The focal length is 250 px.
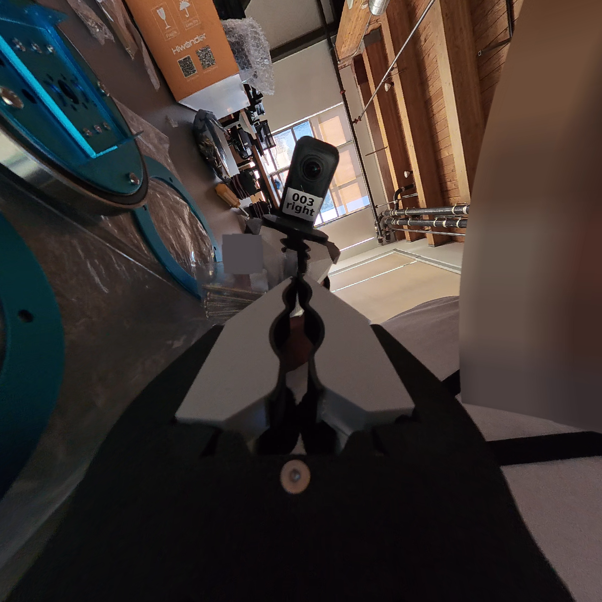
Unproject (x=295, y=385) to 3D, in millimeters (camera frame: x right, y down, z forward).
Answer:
(-6, 99, 297)

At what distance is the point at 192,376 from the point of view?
7.5cm

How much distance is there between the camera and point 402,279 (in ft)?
13.478

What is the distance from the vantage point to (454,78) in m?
2.981

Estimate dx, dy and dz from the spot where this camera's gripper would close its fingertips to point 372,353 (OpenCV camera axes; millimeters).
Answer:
(24, 32, -69)

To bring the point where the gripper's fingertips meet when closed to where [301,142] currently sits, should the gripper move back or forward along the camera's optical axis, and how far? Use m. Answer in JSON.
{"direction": "forward", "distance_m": 0.084}

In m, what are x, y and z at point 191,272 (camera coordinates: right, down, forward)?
(-0.086, -0.022, 0.197)

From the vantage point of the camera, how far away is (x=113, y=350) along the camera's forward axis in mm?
107

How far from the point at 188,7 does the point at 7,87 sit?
1.021 feet

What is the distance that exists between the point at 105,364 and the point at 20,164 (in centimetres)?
7.3

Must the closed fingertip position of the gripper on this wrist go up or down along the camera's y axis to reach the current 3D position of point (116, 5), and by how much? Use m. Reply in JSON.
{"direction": "up", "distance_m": 0.232}

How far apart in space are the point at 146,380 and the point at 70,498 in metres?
0.048

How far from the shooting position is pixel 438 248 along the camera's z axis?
4610 millimetres

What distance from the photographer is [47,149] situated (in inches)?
3.41

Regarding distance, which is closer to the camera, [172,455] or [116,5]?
[172,455]

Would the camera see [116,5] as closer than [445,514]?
No

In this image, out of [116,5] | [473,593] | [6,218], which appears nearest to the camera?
[473,593]

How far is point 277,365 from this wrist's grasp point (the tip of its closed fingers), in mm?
82

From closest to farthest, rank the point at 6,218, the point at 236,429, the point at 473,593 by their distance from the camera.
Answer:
the point at 473,593
the point at 236,429
the point at 6,218

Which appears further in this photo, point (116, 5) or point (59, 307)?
point (116, 5)

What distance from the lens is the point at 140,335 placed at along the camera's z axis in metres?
0.125

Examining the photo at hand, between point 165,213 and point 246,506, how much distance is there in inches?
7.95

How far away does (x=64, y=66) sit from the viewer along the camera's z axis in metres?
0.108

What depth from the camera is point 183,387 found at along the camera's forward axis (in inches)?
2.82

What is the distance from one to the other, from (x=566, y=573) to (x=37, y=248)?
0.941 ft

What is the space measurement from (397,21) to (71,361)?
5.789 m

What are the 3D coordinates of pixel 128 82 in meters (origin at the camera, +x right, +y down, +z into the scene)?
(-0.142, -0.179, 0.208)
